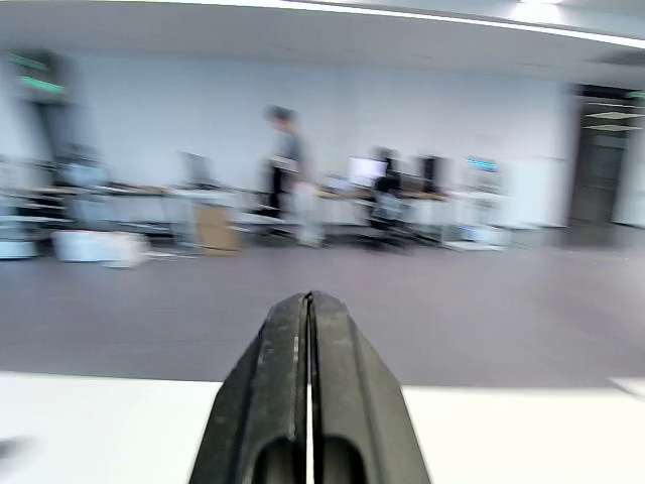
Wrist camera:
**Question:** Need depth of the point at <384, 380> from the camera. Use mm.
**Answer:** 64mm

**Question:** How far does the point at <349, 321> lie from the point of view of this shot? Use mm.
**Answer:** 78mm

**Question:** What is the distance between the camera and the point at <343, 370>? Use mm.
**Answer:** 64mm

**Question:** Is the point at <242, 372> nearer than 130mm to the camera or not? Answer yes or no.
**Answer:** yes

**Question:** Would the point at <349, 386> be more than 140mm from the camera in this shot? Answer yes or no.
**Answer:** no

